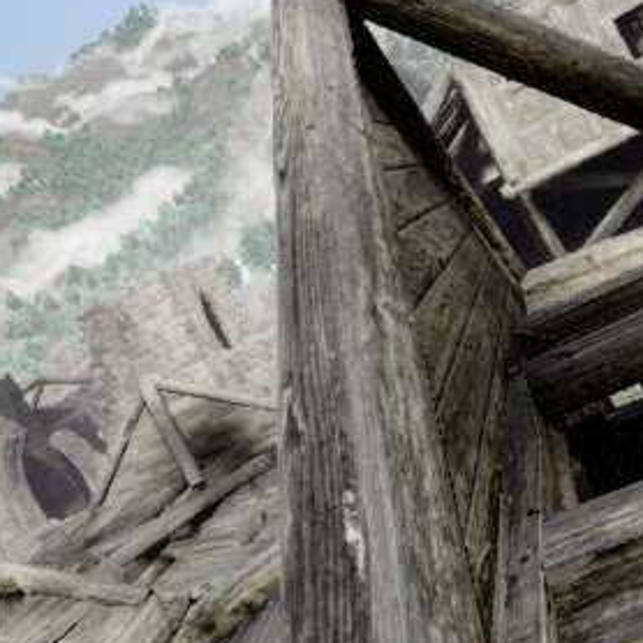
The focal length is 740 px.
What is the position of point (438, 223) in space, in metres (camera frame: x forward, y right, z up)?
(5.33, 0.88, 0.73)

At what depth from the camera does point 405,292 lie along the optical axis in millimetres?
2382

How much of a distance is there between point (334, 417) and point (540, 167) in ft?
44.4

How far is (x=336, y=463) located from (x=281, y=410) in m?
0.39

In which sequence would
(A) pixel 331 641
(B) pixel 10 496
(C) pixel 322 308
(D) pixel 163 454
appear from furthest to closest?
(B) pixel 10 496 → (D) pixel 163 454 → (C) pixel 322 308 → (A) pixel 331 641

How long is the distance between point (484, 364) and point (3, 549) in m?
37.8

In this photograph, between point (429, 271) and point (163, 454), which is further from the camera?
point (163, 454)

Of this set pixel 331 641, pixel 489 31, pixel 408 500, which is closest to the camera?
pixel 331 641

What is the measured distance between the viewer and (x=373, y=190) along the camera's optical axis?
8.89 feet

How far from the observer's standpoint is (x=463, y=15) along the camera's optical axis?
4770 mm

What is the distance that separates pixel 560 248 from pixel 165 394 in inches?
562

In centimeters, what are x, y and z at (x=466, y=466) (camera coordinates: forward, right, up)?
(309, 62, -60)

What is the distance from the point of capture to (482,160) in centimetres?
2358

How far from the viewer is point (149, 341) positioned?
3348 cm

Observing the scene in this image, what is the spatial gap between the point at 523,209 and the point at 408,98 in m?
9.88

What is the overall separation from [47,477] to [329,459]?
140ft

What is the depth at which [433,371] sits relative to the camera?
3.33 metres

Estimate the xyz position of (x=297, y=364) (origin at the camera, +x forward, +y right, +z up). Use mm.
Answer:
(2161, -53, -114)

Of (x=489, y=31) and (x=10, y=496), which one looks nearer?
(x=489, y=31)

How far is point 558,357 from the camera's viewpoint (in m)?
4.82

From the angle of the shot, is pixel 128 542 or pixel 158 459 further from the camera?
pixel 158 459

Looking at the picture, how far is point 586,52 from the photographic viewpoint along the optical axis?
16.4 feet

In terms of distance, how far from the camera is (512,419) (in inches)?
166
